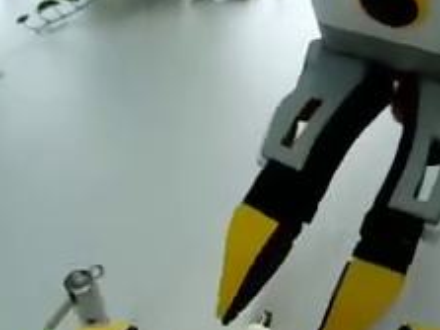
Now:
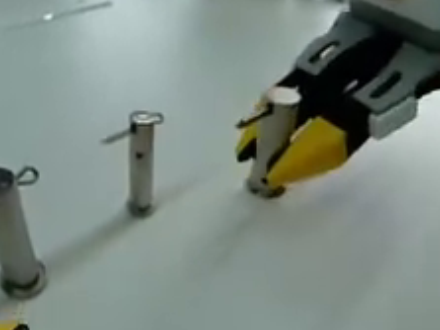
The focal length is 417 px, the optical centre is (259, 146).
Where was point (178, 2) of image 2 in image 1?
[75, 49]
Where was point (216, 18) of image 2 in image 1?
[117, 58]
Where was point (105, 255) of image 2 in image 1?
out of view
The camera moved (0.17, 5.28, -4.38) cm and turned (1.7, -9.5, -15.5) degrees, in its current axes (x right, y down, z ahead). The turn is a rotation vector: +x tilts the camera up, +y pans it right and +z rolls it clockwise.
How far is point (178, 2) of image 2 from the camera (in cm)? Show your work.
Match in image 1: (75, 49)
Lens distortion: too large to triangulate
Depth by eye ≈ 63.7 cm
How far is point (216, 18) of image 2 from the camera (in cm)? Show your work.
Match in image 1: (117, 58)
Lens distortion: too large to triangulate
Depth by eye ≈ 59.3 cm
